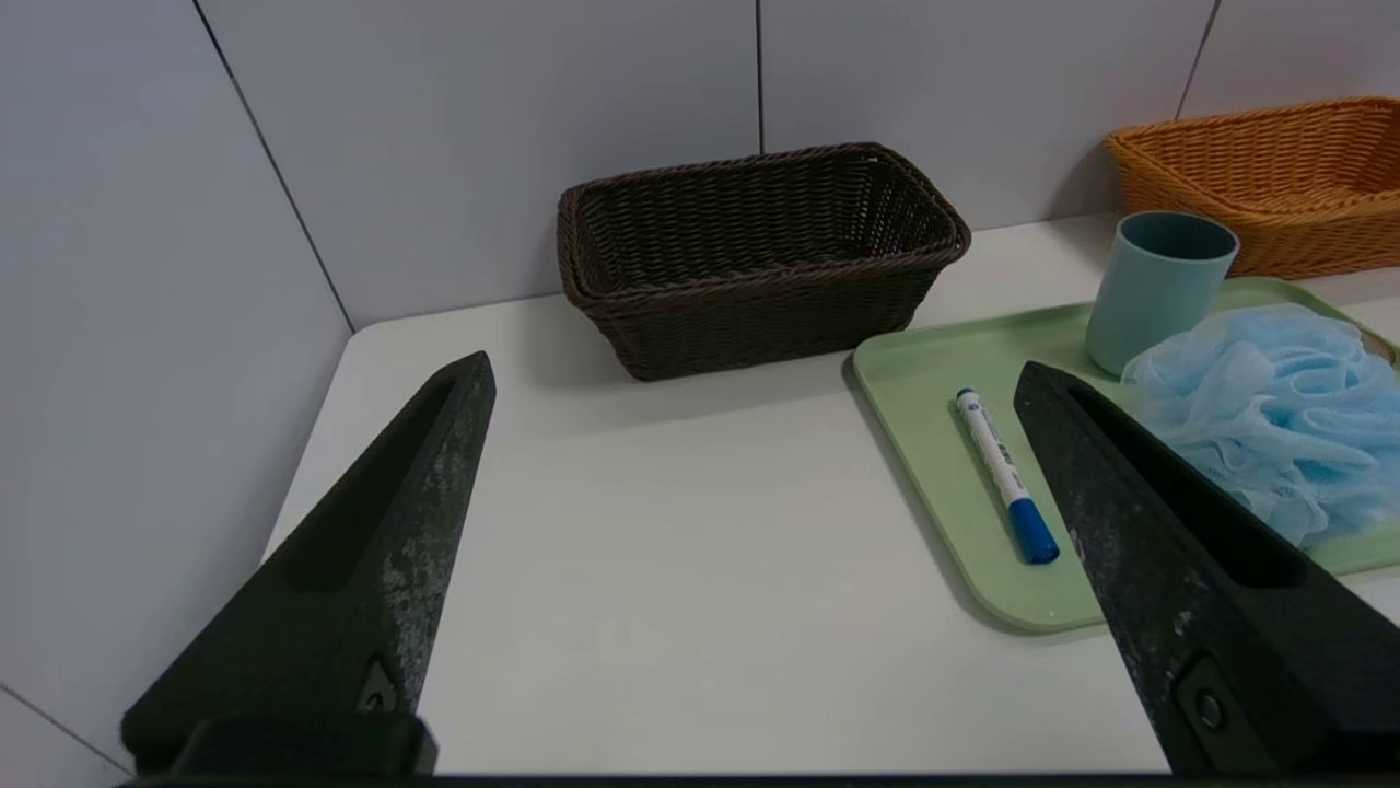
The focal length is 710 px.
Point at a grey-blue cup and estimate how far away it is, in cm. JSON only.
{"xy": [1178, 271], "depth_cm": 44.1}
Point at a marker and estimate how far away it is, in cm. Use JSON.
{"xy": [1028, 523], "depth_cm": 40.7}
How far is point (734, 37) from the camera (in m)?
0.559
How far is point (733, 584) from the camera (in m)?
0.413
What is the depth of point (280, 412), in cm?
54.9
